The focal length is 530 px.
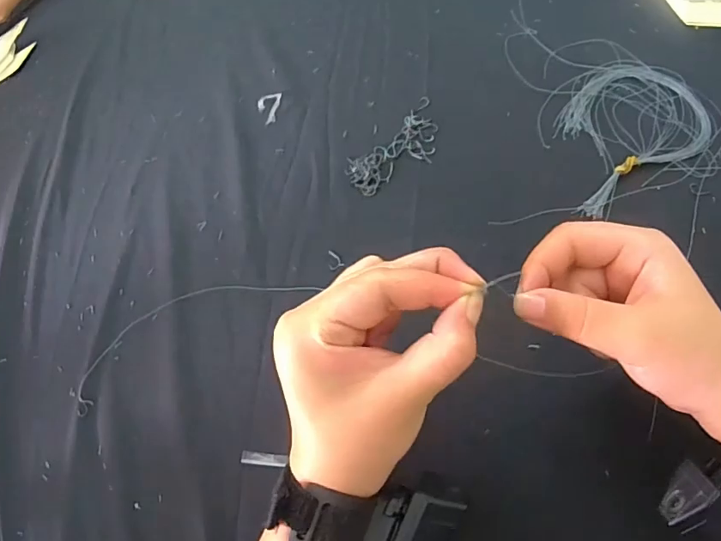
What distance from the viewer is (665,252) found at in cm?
21.9

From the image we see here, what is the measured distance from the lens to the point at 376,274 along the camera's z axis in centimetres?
22.2

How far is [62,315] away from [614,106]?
50.9 centimetres

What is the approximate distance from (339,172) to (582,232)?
22.3 cm

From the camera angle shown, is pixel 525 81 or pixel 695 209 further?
pixel 525 81

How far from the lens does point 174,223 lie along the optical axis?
435 millimetres

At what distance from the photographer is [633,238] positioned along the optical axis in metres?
0.227

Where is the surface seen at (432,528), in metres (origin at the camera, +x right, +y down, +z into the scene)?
(0.037, 0.129, 0.240)

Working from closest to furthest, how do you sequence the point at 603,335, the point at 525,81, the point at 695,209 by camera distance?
the point at 603,335 → the point at 695,209 → the point at 525,81

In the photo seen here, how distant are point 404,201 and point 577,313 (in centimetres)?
19.5

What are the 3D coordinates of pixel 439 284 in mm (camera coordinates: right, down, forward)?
(34, 6, 223)

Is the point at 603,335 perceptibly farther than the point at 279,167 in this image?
No

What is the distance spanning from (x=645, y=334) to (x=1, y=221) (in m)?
0.643

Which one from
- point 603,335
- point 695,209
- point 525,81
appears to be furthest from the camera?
point 525,81

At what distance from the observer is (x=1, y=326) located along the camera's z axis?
1.446 feet

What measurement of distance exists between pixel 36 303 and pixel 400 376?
0.404m

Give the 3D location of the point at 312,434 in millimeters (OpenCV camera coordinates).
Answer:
(-22, 73, 227)

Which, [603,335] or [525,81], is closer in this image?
[603,335]

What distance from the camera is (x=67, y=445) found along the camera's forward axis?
1.196ft

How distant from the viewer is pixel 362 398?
0.215 metres

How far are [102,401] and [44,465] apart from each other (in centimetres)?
8.5

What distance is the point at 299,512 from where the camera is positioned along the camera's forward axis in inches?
8.77

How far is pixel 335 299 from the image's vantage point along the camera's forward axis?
0.716ft
